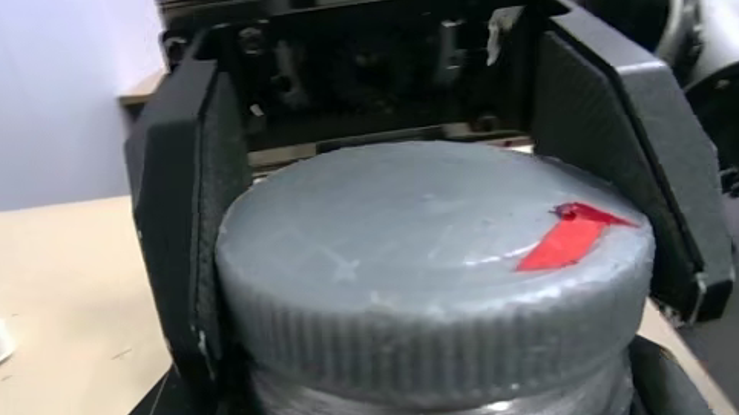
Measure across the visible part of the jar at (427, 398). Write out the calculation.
Physical span: about 4.1 cm
Opposite edges: (255, 398), (630, 398)
Apparent span = 630 - 255 = 375 px
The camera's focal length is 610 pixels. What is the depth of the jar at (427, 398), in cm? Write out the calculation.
Distance from the camera = focal length * physical span / apparent span = 610 * 4.1 / 375 = 6.7 cm
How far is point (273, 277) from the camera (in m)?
0.061
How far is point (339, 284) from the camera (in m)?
0.058
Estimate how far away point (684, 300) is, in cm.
6.3
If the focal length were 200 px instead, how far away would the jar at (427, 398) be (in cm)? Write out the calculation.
Distance from the camera = focal length * physical span / apparent span = 200 * 4.1 / 375 = 2.2 cm
